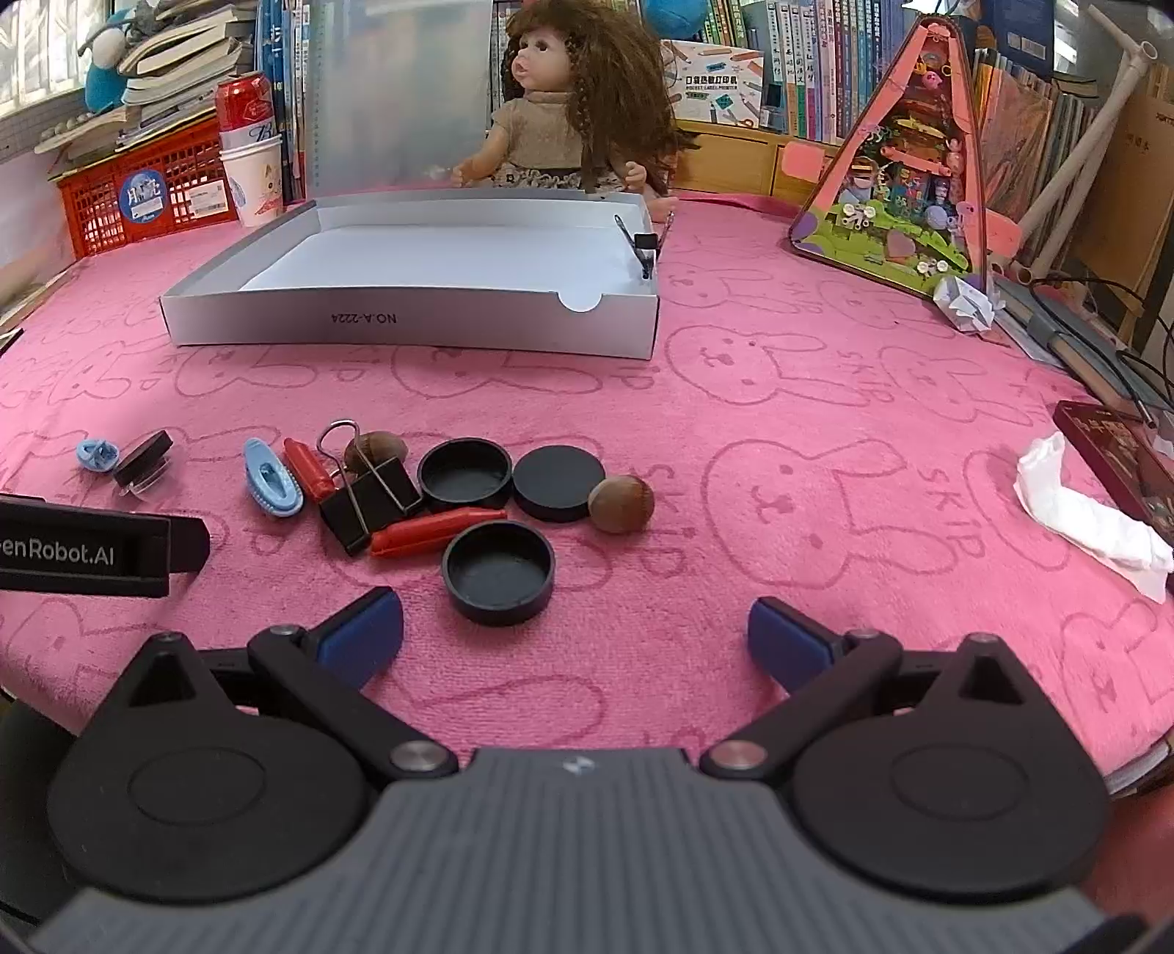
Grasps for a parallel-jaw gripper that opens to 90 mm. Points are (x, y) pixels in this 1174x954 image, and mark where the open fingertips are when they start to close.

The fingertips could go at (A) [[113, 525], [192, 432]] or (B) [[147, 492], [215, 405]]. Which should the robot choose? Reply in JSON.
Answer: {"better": "A", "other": "finger_hits_object"}

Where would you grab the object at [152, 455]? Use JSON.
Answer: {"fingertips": [[114, 508], [178, 441]]}

